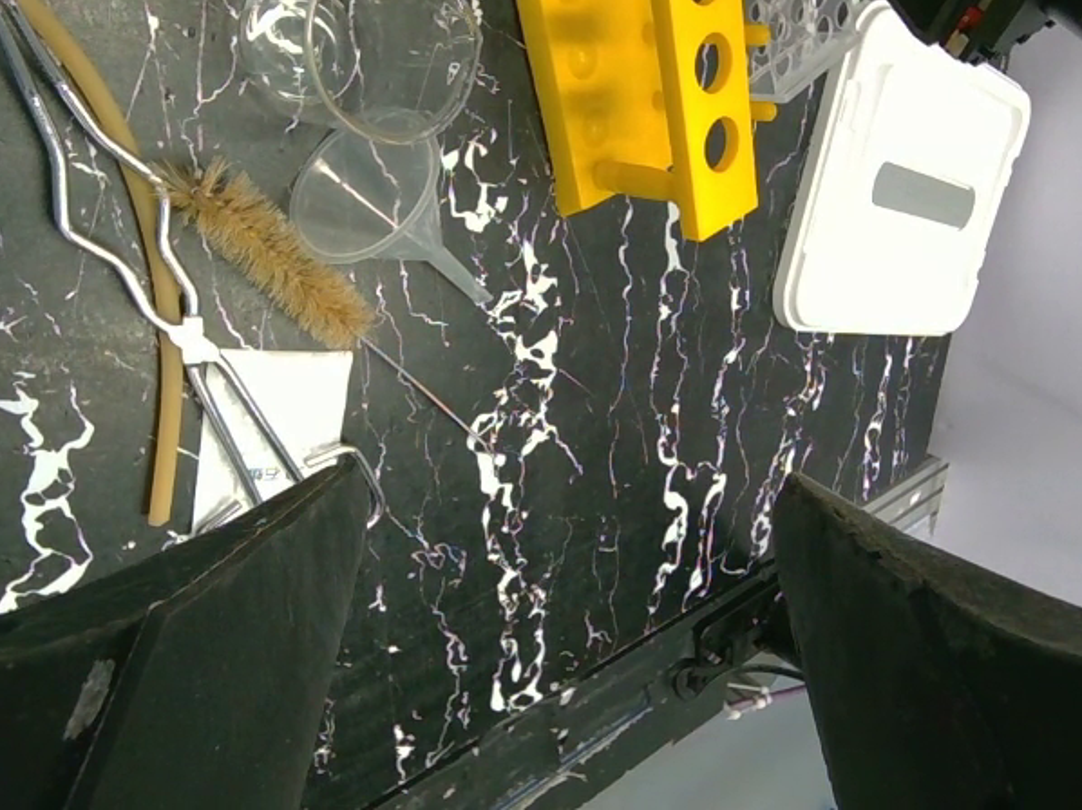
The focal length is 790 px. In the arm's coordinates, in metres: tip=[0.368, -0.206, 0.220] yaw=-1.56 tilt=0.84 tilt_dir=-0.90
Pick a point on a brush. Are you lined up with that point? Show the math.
Brush: at (246, 226)
Going straight down, the gripper lands at: (212, 270)
Gap right in the image: about 0.009 m
Gap up in the image: about 0.017 m
Image right, in the arm's axes = (cos(yaw), sin(yaw)) = (cos(-1.56), sin(-1.56)) = (0.011, -1.000)
Image up, in the arm's axes = (-sin(yaw), cos(yaw)) = (1.000, 0.011)
Move = gap right * image right + gap up * image up = 0.009 * (0.011, -1.000) + 0.017 * (1.000, 0.011) = (0.017, -0.009) m
Target = tip + move = (0.368, -0.206) + (0.017, -0.009) = (0.385, -0.215) m
Length of the move = sqrt(0.017^2 + (-0.009)^2) = 0.019 m
Lined up (within 0.02 m)? 0.019 < 0.02, so yes
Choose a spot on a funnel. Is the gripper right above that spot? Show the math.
Funnel: at (362, 190)
Going straight down, the gripper lands at: (212, 270)
Gap right in the image: about 0.056 m
Gap up in the image: about 0.023 m
Image right, in the arm's axes = (cos(yaw), sin(yaw)) = (cos(-1.56), sin(-1.56)) = (0.011, -1.000)
Image up, in the arm's axes = (-sin(yaw), cos(yaw)) = (1.000, 0.011)
Move = gap right * image right + gap up * image up = 0.056 * (0.011, -1.000) + 0.023 * (1.000, 0.011) = (0.024, -0.056) m
Target = tip + move = (0.368, -0.206) + (0.024, -0.056) = (0.392, -0.262) m
Length of the move = sqrt(0.024^2 + (-0.056)^2) = 0.061 m
Lined up (within 0.02 m)? 0.061 >= 0.02, so no
